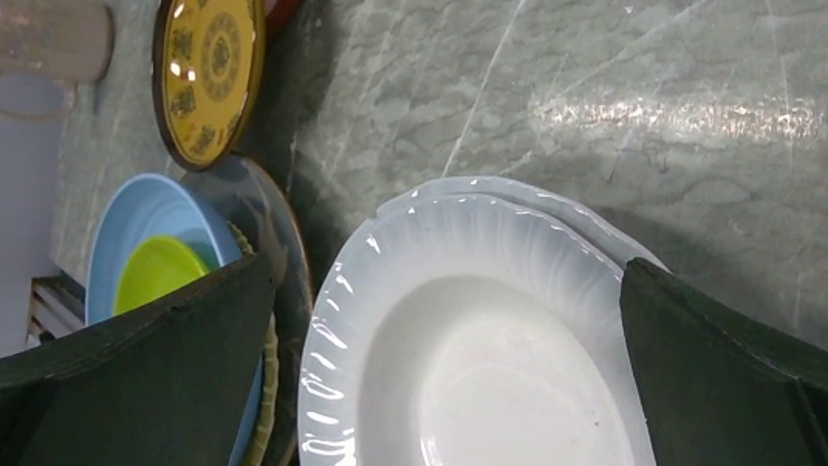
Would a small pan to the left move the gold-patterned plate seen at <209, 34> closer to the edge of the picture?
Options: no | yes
no
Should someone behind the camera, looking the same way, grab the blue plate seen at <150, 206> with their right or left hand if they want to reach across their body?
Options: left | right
right
